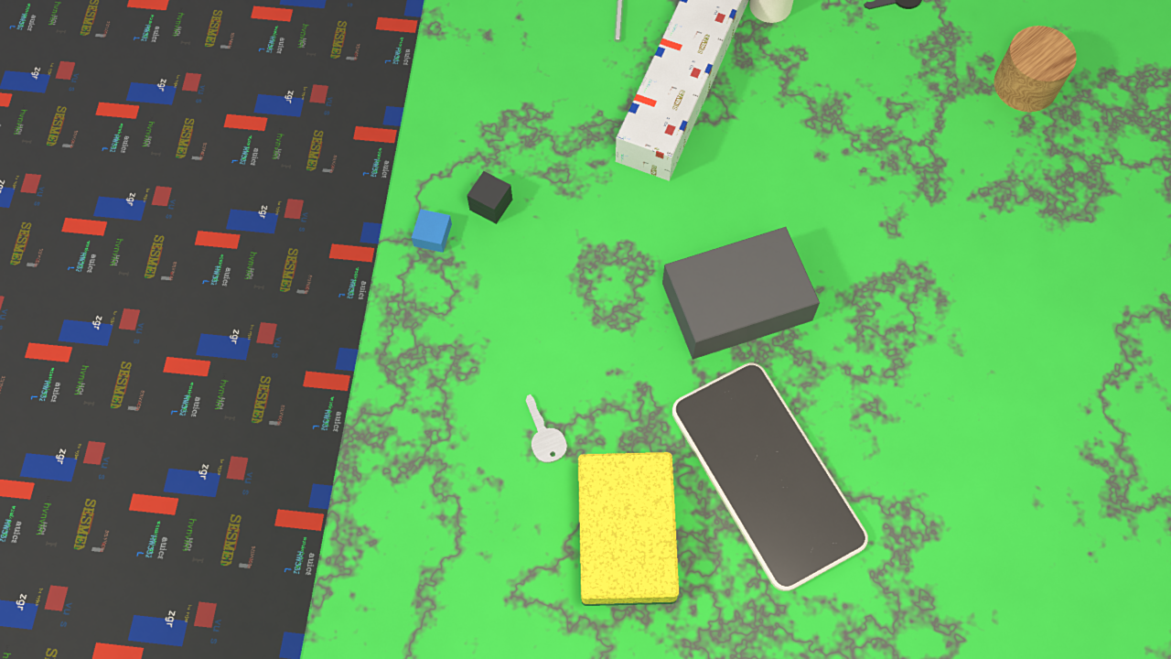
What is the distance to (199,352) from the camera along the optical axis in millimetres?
1709

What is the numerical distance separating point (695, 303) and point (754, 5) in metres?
0.279

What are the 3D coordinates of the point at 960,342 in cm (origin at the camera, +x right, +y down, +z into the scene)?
(27.3, 1.0, 95.5)

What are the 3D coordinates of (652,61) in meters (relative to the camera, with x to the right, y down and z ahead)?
(0.052, -0.205, 1.003)

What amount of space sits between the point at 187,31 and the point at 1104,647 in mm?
1525

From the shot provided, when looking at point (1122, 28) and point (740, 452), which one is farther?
point (1122, 28)

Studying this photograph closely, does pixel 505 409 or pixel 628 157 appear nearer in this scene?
pixel 505 409

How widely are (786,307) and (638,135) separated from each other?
0.568 ft

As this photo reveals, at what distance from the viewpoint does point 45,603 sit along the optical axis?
1586mm

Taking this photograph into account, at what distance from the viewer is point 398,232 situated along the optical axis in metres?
0.991

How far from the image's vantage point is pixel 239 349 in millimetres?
1711

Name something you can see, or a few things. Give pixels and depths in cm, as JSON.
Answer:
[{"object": "block", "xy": [432, 231], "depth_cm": 97.5}, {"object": "key", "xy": [545, 437], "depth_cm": 92.5}]

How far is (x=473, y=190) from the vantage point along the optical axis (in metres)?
0.977

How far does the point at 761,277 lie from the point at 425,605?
12.91 inches

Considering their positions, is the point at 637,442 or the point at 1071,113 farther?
the point at 1071,113

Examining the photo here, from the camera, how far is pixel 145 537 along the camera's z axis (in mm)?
1617

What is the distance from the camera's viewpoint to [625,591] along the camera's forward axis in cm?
85.9

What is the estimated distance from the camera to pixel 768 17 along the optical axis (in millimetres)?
1056
